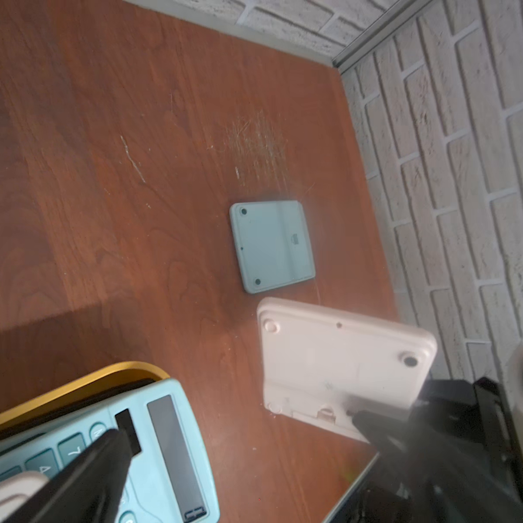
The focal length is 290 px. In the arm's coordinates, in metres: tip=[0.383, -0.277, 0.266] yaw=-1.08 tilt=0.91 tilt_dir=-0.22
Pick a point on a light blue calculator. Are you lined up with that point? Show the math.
Light blue calculator: pixel (169, 493)
Spot straight below the gripper: (120, 370)
Offset right in the image ≈ 0.037 m
Offset up in the image ≈ -0.089 m
Image right, in the arm's axes = (cos(yaw), sin(yaw)) = (cos(-1.08), sin(-1.08)) = (0.471, -0.882)
Image up, in the arm's axes = (-sin(yaw), cos(yaw)) = (0.882, 0.471)
Move = offset right · image right + offset up · image up = 0.037 · (0.471, -0.882) + (-0.089) · (0.882, 0.471) = (-0.061, -0.075) m
Target = tip + move = (0.383, -0.277) + (-0.061, -0.075) = (0.322, -0.352) m
Distance to move = √((-0.061)² + (-0.075)²) = 0.097 m
Lined up (within 0.02 m)? 0.097 ≥ 0.02, so no
